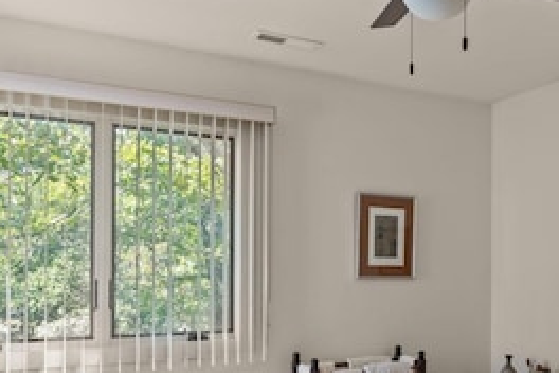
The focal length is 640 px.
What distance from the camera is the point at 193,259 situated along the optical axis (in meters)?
3.74

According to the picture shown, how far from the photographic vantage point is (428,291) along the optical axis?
14.1ft

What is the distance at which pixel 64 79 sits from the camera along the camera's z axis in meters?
3.58

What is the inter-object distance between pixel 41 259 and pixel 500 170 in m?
3.00

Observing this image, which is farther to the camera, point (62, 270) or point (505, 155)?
point (505, 155)

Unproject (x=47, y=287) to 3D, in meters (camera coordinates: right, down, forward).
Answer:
(-1.16, 0.53, 3.48)

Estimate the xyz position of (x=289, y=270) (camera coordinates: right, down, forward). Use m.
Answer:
(0.07, 0.52, 3.95)

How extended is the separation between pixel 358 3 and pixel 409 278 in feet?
6.39

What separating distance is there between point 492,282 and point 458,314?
37cm

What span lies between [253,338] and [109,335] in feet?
2.55

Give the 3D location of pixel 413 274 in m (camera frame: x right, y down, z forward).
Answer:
(0.93, 0.60, 4.27)

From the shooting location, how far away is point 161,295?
3653 mm

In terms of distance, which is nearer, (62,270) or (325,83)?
(62,270)

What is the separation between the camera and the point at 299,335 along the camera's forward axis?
12.9 feet

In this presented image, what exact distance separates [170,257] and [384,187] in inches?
57.7

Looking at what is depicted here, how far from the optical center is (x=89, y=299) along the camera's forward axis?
11.7ft

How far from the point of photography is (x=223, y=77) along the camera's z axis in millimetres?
3959

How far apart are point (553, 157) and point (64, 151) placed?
9.52 ft

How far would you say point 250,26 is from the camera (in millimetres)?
3465

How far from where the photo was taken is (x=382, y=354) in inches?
162

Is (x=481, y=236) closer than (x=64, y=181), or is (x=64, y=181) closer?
(x=64, y=181)
